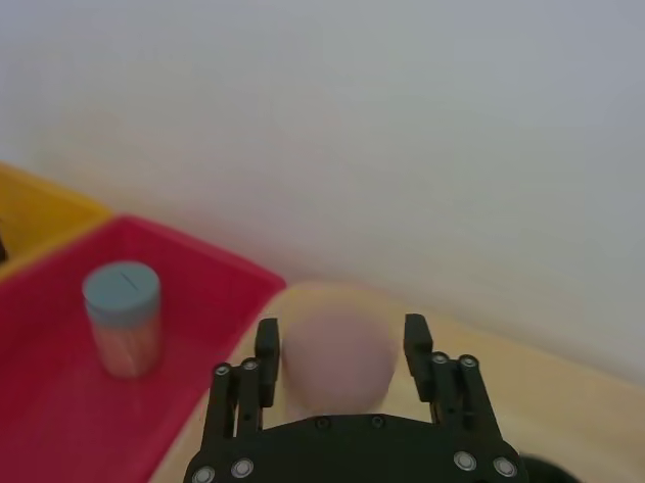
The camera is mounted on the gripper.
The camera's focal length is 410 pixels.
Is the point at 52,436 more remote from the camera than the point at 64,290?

nope

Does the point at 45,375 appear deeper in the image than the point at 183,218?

nope

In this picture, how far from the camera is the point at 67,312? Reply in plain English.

Around 33.7 cm.

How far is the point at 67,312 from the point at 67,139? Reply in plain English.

They're about 20.0 cm apart.

